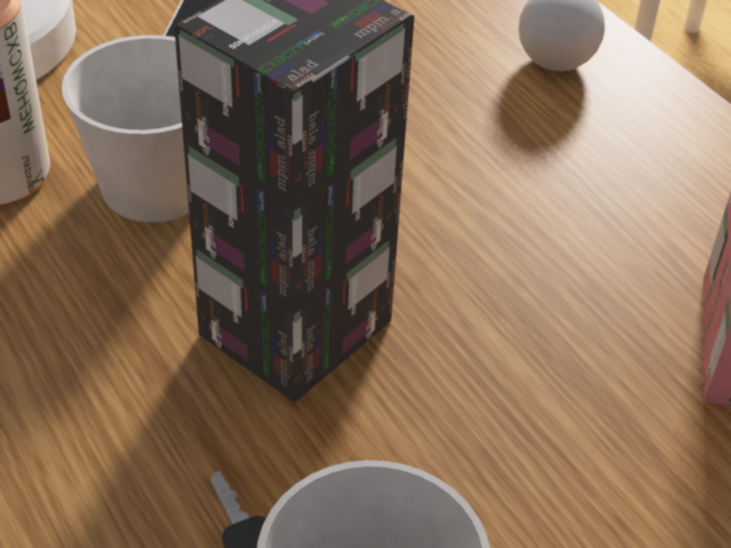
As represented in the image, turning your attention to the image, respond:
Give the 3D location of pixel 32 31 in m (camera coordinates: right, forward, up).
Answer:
(-0.210, 0.810, 0.153)

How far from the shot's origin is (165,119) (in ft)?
2.520

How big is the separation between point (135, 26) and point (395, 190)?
33.5cm

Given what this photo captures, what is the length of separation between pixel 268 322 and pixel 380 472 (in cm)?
12.6

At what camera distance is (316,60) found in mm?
528

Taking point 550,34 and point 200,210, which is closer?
point 200,210

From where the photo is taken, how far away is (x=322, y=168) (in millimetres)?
557

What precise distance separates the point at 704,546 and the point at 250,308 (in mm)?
242

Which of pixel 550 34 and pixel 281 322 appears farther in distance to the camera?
pixel 550 34

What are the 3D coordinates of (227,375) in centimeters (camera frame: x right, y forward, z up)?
(-7.1, 66.1, -5.2)

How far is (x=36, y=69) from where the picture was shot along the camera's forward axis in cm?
82.1

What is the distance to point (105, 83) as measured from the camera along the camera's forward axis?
742 mm

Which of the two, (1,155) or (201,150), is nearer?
(201,150)

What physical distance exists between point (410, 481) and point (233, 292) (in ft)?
0.507

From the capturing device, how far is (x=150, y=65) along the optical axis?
2.455 ft

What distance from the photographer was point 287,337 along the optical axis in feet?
2.028

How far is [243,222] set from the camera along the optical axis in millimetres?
589
